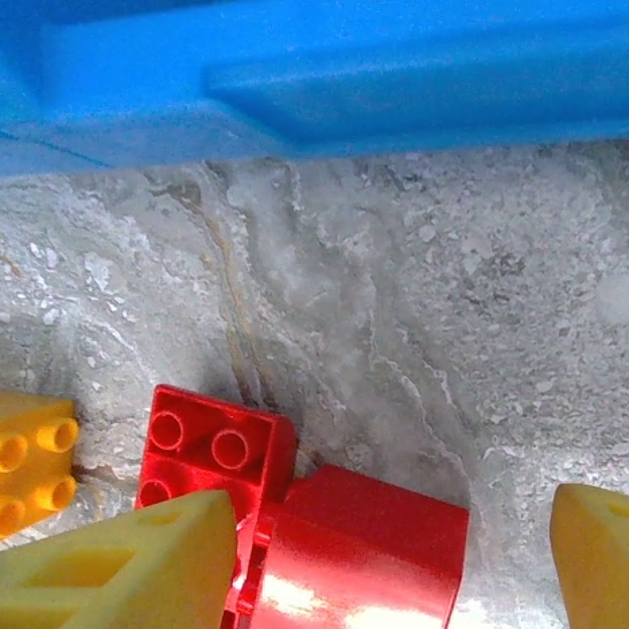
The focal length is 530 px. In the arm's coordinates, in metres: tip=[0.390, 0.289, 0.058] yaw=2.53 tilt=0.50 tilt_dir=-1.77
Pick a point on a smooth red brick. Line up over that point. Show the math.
Smooth red brick: at (360, 556)
Where the gripper would land: (426, 459)
Error right in the picture ≈ -0.008 m
Error up in the picture ≈ -0.011 m
Picture right, in the arm's axes = (cos(yaw), sin(yaw)) = (cos(2.53), sin(2.53)) = (-0.819, 0.574)
Picture up, in the arm's axes = (-sin(yaw), cos(yaw)) = (-0.574, -0.819)
Move = error right * picture right + error up * picture up = -0.008 * (-0.819, 0.574) + (-0.011) * (-0.574, -0.819) = (0.013, 0.004) m
Target = tip + move = (0.390, 0.289) + (0.013, 0.004) = (0.403, 0.293) m
Distance to move = sqrt(0.013^2 + 0.004^2) = 0.014 m
Already lined up (within 0.02 m)? 0.014 < 0.02, so yes
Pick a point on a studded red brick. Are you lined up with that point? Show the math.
Studded red brick: at (212, 455)
Where the gripper would land: (426, 459)
Error right in the picture ≈ -0.048 m
Error up in the picture ≈ 0.004 m
Picture right, in the arm's axes = (cos(yaw), sin(yaw)) = (cos(2.53), sin(2.53)) = (-0.819, 0.574)
Picture up, in the arm's axes = (-sin(yaw), cos(yaw)) = (-0.574, -0.819)
Move = error right * picture right + error up * picture up = -0.048 * (-0.819, 0.574) + 0.004 * (-0.574, -0.819) = (0.037, -0.031) m
Target = tip + move = (0.390, 0.289) + (0.037, -0.031) = (0.427, 0.258) m
Distance to move = sqrt(0.037^2 + (-0.031)^2) = 0.048 m
Lined up (within 0.02 m)? 0.048 >= 0.02, so no
